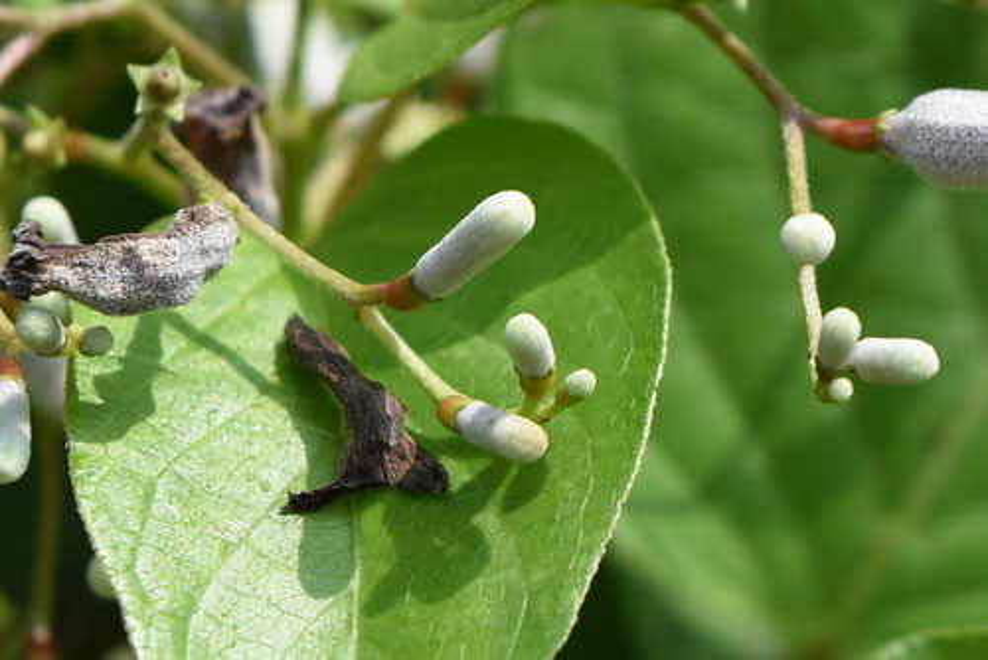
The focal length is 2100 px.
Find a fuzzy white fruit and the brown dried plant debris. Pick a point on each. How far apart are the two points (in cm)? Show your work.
Fuzzy white fruit: at (475, 244), depth ≈ 13.3 cm
Brown dried plant debris: at (364, 427), depth ≈ 14.1 cm
Offset in the image plane ≈ 1.4 cm
Depth offset = 14.1 − 13.3 = 0.8 cm
Straight-line distance = √(offset in the image plane² + depth offset²) = √(1.4² + 0.8²) = 1.6 cm
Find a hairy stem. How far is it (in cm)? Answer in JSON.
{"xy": [797, 210], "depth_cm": 14.6}
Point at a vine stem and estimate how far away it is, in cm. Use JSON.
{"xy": [303, 261], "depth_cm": 14.2}
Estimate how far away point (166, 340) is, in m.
0.148
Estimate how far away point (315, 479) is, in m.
0.142
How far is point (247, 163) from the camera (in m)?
0.165
